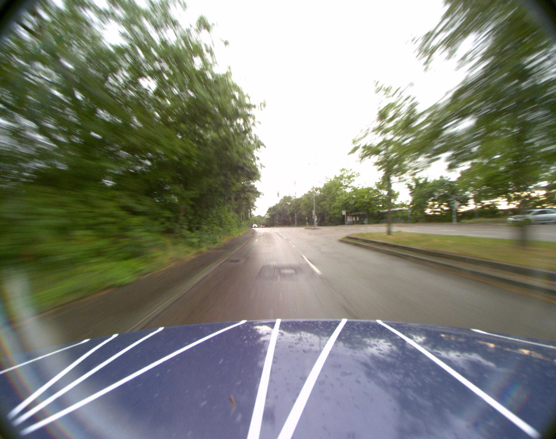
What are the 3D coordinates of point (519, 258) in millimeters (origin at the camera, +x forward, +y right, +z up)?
(5636, 6931, -1057)

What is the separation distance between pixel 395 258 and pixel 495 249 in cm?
370

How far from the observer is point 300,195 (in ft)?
255

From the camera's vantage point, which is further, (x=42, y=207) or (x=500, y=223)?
(x=500, y=223)

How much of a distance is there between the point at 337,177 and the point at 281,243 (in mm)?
40125

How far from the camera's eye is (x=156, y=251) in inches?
249

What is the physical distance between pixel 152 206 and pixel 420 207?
39423mm

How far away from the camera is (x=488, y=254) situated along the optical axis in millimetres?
6512

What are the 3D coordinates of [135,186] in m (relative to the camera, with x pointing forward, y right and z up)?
(8.13, -6.00, 1.45)

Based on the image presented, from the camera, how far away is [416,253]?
7.62 metres

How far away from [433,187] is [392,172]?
27858mm

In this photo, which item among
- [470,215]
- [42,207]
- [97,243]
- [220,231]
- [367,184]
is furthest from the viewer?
[367,184]

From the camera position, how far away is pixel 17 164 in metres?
3.99

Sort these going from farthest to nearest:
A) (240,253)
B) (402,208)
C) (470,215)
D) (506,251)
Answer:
(402,208)
(470,215)
(240,253)
(506,251)

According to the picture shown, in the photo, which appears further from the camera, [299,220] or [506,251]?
[299,220]

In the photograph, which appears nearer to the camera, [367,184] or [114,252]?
[114,252]

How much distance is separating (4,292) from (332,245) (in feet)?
43.4

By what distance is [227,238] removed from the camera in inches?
578

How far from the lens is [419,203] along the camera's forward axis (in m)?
32.6

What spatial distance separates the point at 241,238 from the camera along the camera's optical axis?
742 inches

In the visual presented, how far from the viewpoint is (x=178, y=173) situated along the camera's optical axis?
8468 millimetres

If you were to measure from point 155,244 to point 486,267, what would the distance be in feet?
32.8

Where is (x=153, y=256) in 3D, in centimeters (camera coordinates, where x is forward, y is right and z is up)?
(665, -428, -117)
